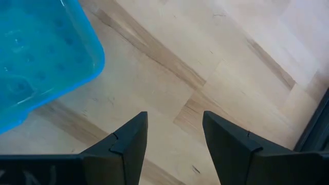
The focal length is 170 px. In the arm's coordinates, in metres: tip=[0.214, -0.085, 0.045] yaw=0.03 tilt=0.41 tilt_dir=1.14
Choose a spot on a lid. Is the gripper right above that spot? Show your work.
Lid: pixel (41, 56)
Spot straight below the gripper: (162, 111)
Gap right in the image ≈ -0.107 m
Gap up in the image ≈ 0.048 m
Image right, in the arm's axes = (cos(yaw), sin(yaw)) = (cos(0.03), sin(0.03)) = (1.000, 0.030)
Image up, in the arm's axes = (-sin(yaw), cos(yaw)) = (-0.030, 1.000)
Move = gap right × image right + gap up × image up = -0.107 × (1.000, 0.030) + 0.048 × (-0.030, 1.000) = (-0.108, 0.045) m
Goal = tip + move = (0.214, -0.085) + (-0.108, 0.045) = (0.106, -0.040) m
Length of the move = √((-0.108)² + 0.045²) = 0.117 m
Lined up (within 0.02 m)? 0.117 ≥ 0.02, so no
